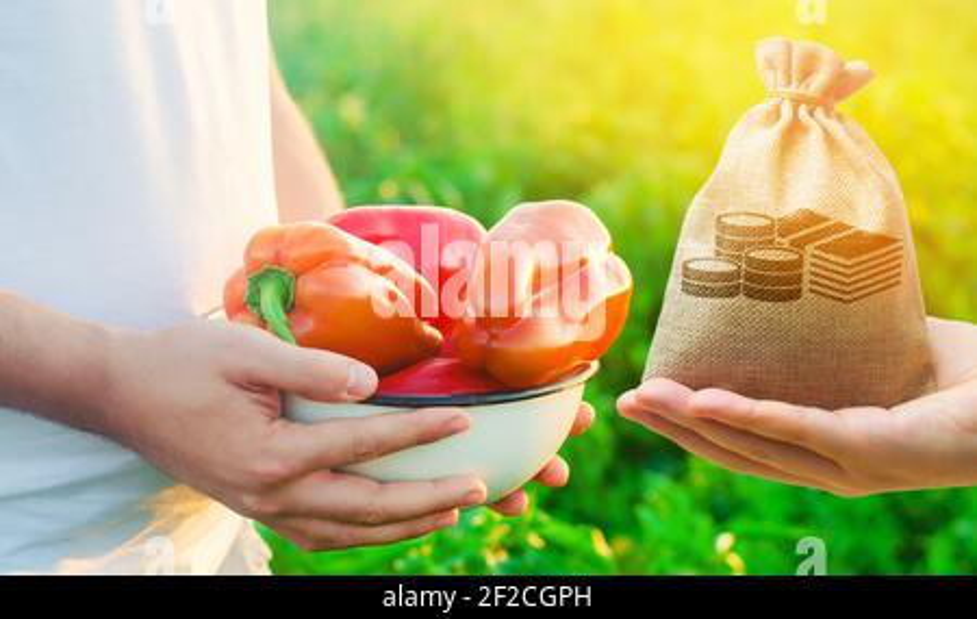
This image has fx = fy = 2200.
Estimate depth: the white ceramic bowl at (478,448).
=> About 110.2 cm
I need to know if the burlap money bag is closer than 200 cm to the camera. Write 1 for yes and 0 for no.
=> 1
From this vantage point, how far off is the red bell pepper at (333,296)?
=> About 109.5 cm
